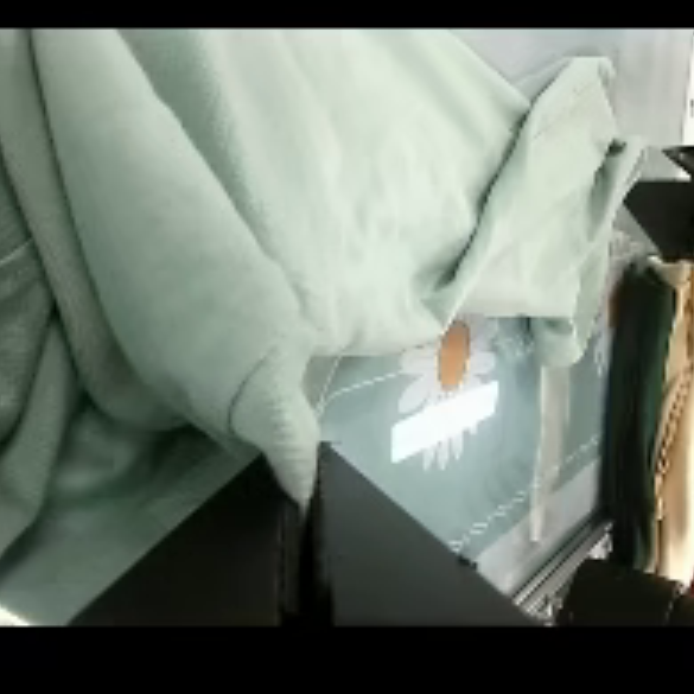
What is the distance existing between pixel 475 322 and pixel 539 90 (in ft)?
0.464

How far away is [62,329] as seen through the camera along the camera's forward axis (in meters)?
0.194

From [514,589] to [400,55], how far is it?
0.403 meters

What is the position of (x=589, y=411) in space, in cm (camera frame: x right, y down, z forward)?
(19.5, 5.2, 69.8)

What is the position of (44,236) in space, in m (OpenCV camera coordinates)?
(-0.066, -0.024, 0.184)

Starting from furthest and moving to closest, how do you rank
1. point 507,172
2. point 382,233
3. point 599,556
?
point 599,556 → point 507,172 → point 382,233

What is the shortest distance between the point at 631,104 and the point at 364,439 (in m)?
0.423

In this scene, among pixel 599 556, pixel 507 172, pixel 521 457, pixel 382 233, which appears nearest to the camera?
pixel 382 233

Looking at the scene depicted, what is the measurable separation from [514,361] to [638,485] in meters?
0.294

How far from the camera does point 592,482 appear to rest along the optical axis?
738 mm

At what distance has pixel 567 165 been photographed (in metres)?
0.511

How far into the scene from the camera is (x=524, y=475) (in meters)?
0.586

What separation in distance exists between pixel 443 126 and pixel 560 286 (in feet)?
0.604

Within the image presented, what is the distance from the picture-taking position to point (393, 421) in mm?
409

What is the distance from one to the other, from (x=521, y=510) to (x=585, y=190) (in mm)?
218

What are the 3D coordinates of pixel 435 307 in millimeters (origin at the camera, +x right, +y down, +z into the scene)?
(37, -16, 356)

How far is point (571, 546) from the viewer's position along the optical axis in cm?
69.8

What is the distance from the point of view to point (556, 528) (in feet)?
2.201

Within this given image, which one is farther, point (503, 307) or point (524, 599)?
point (524, 599)

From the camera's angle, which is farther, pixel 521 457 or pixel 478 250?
pixel 521 457

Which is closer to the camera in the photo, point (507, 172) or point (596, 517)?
point (507, 172)

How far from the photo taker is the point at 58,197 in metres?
0.183

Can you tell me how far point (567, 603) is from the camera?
0.636 meters
